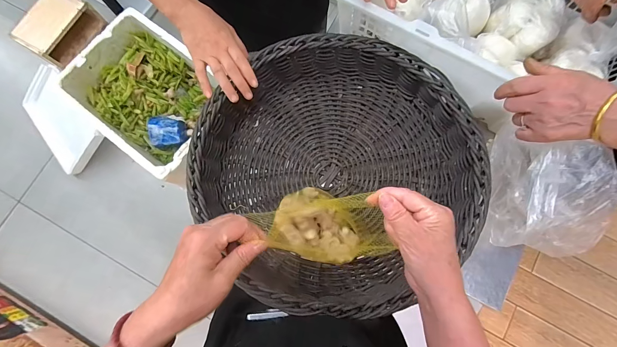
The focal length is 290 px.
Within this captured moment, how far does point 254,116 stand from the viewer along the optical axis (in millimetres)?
538

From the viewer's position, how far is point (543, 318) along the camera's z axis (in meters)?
1.21

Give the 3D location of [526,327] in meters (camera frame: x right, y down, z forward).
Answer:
(0.906, 0.641, 1.207)

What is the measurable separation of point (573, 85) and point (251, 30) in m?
0.62

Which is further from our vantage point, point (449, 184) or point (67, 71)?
point (67, 71)

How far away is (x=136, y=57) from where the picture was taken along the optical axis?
3.928ft

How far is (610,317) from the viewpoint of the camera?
1178mm

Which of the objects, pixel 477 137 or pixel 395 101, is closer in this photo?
pixel 477 137

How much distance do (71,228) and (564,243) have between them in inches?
68.63

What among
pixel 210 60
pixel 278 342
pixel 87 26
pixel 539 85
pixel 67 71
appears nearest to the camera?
pixel 278 342

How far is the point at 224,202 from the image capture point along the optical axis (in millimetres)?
519

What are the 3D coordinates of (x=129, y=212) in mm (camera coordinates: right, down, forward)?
(-873, 191, 1412)

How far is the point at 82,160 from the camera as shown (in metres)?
1.26

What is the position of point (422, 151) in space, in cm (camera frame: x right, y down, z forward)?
(20.1, -3.9, 50.9)

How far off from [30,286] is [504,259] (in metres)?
1.87

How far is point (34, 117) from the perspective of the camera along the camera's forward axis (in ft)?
4.24

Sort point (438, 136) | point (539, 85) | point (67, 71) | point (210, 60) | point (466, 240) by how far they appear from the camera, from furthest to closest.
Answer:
1. point (67, 71)
2. point (438, 136)
3. point (210, 60)
4. point (466, 240)
5. point (539, 85)

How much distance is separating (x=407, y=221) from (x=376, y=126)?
27.9 centimetres

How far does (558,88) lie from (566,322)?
4.416ft

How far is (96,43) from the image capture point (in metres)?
1.14

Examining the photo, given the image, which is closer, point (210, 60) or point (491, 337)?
point (210, 60)

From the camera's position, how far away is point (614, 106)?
0.33 meters

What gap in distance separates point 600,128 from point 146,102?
1330 mm
